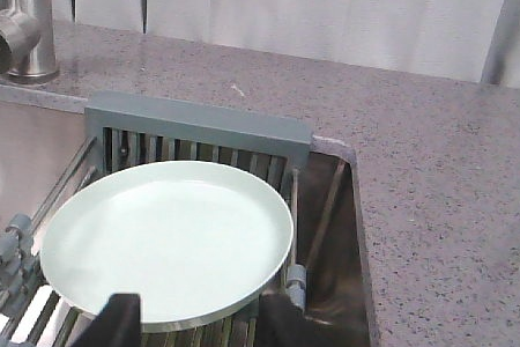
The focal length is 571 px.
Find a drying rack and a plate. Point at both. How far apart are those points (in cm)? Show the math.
Drying rack: pixel (198, 136), depth ≈ 48.4 cm
Plate: pixel (169, 235), depth ≈ 44.1 cm
Gap in the image plane ≈ 8.4 cm
Depth gap = 48.4 - 44.1 = 4.3 cm
Distance = √(gap in the image plane² + depth gap²) = √(8.4² + 4.3²) = 9.4 cm
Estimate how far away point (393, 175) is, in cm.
44.0
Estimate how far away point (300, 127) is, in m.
0.490
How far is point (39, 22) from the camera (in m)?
0.494
